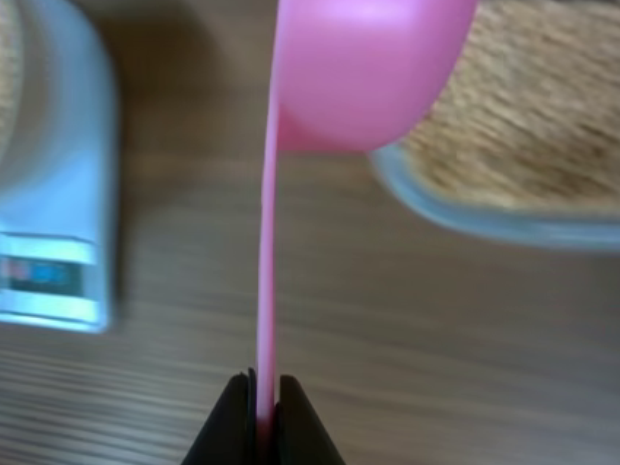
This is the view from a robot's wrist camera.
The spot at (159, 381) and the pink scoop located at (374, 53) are 25.9 centimetres apart.
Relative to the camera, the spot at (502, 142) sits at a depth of 23.5 centimetres.
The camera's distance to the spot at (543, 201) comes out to 22.7 centimetres.
